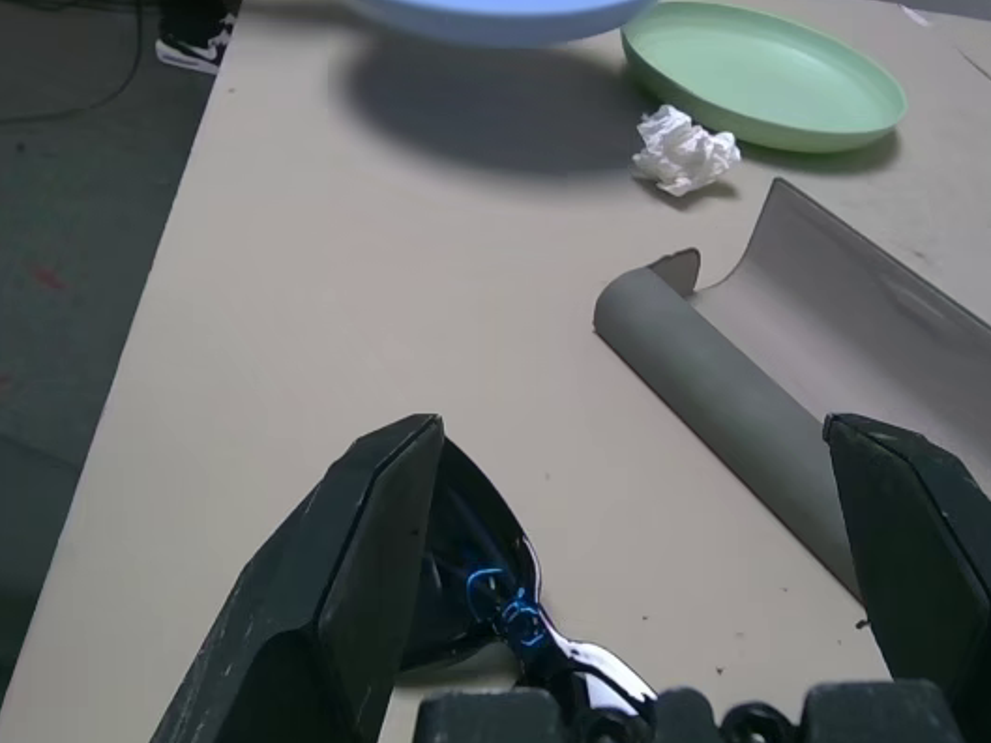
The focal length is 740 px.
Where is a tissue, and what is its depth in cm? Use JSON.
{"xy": [682, 158], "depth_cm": 36.1}
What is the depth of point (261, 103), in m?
0.354
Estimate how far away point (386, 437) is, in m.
0.111
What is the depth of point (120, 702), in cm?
16.2
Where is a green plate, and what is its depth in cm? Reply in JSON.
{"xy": [752, 73], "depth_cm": 49.7}
